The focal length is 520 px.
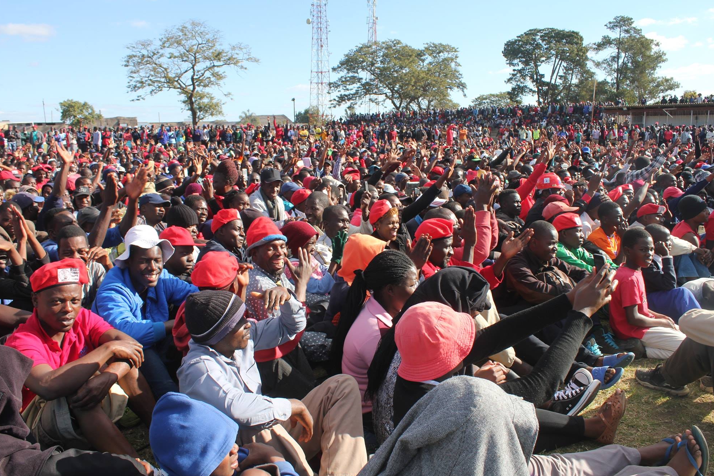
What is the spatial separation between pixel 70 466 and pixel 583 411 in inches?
124

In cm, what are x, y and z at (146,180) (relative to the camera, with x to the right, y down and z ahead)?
(-187, -51, 464)

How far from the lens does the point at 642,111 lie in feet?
102

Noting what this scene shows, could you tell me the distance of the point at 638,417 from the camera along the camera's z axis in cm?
357

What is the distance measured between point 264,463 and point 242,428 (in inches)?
10.3

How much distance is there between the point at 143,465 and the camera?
2.27 meters

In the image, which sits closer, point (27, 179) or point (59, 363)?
point (59, 363)

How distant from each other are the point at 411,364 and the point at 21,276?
126 inches

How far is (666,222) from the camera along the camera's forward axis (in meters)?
7.73

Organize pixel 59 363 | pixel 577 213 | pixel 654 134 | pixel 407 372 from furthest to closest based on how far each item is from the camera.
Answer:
pixel 654 134 → pixel 577 213 → pixel 59 363 → pixel 407 372

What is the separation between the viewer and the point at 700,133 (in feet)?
77.2

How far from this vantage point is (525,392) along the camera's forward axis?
94.5 inches

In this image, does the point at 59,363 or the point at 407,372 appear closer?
the point at 407,372

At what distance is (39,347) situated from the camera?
2874 millimetres

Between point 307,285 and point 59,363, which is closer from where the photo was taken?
point 59,363

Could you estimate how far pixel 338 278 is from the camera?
14.0 ft

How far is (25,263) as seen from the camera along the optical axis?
4.02 metres

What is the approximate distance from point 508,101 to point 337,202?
191 feet

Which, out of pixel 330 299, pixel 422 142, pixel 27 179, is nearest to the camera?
pixel 330 299

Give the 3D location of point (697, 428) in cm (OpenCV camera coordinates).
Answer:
(166, 93, 254)

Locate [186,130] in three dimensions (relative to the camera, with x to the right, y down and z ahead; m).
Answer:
(-8.99, -5.64, 27.59)

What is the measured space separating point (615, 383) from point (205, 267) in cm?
306

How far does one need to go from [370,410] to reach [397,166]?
754 cm
